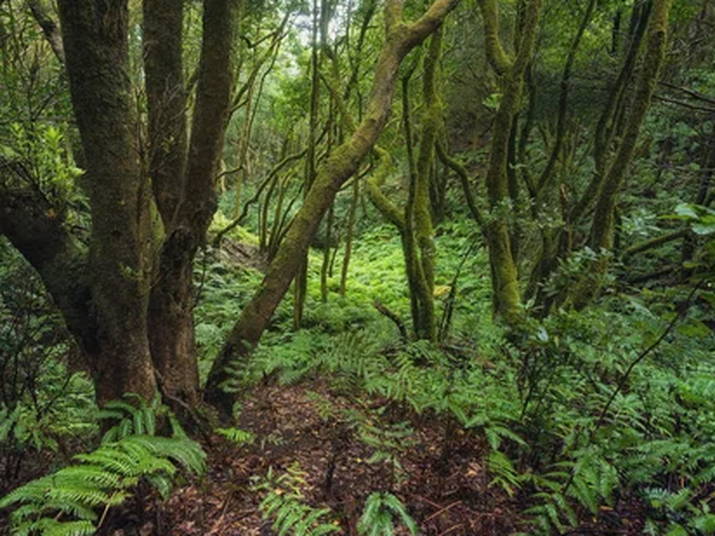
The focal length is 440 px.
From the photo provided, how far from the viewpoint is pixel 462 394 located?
11.4 feet

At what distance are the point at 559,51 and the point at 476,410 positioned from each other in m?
7.80

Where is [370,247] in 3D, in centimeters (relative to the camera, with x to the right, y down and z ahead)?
(33, -67, 1396)

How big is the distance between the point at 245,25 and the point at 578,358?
6515 mm

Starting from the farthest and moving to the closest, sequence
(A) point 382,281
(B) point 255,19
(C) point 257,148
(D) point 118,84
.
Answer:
(C) point 257,148 → (A) point 382,281 → (B) point 255,19 → (D) point 118,84

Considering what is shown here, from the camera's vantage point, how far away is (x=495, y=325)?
5.21m

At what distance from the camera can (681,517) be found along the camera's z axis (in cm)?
243

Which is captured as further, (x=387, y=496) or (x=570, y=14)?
(x=570, y=14)

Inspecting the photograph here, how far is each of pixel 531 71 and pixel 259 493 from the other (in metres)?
6.53

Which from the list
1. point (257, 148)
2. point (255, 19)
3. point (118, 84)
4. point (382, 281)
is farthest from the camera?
point (257, 148)

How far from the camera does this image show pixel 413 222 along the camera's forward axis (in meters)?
5.93

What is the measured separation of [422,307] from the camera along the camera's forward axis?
5.93 meters

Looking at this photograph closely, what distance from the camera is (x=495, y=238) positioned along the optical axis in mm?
5591

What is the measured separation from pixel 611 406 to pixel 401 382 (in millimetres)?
1471

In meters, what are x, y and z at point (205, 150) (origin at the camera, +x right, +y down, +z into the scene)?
(-1.11, -0.85, 3.05)

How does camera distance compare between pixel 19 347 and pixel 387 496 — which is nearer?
pixel 387 496

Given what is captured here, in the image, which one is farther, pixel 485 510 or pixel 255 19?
pixel 255 19

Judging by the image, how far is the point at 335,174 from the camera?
398 centimetres

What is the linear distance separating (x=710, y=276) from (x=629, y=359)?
1417mm

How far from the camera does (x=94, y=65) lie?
7.00 feet

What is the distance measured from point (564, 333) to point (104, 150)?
10.4 ft

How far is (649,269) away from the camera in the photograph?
8.32 meters

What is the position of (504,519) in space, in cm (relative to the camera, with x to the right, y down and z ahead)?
(85, 150, 274)
